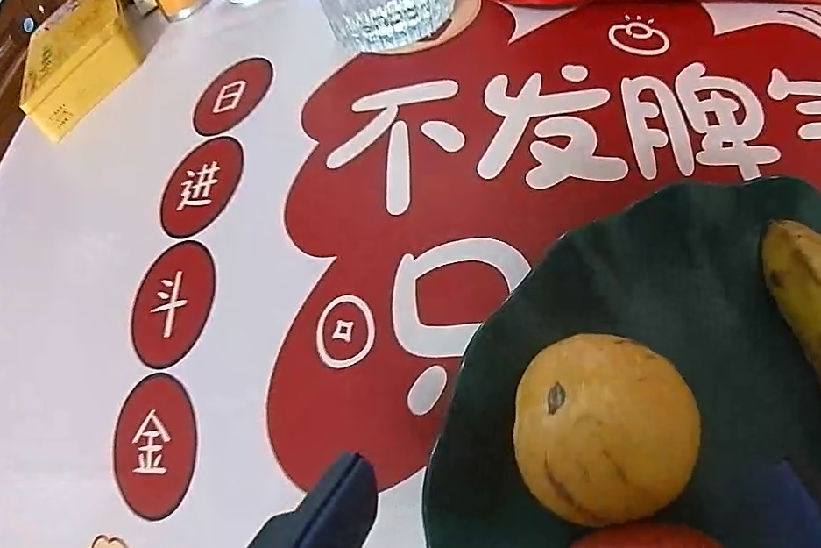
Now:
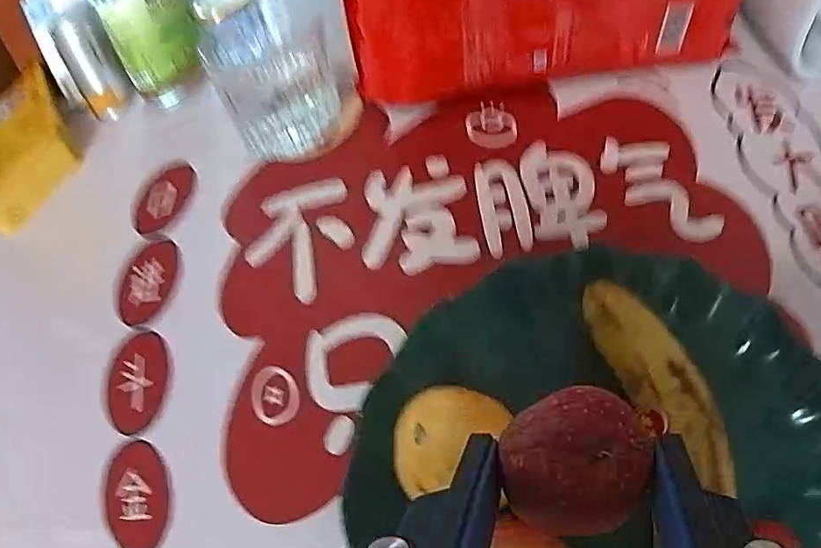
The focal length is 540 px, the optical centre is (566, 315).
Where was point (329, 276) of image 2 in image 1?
[431, 186]
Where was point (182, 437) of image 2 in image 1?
[217, 375]
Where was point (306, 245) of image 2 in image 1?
[403, 149]
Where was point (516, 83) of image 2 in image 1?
out of view
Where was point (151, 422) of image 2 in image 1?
[184, 354]
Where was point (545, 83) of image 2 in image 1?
[698, 1]
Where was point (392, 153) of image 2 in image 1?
[517, 54]
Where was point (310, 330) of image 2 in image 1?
[400, 251]
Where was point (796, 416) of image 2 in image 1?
out of view
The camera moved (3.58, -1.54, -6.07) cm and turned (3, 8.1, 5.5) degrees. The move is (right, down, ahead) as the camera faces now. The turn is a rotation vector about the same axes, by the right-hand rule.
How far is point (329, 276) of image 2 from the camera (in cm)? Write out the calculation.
In image 1: (431, 186)
Lens distortion: too large to triangulate
Depth ≈ 27.6 cm
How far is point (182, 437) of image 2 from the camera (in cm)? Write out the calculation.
In image 1: (217, 375)
Lens distortion: too large to triangulate
Depth ≈ 22.6 cm
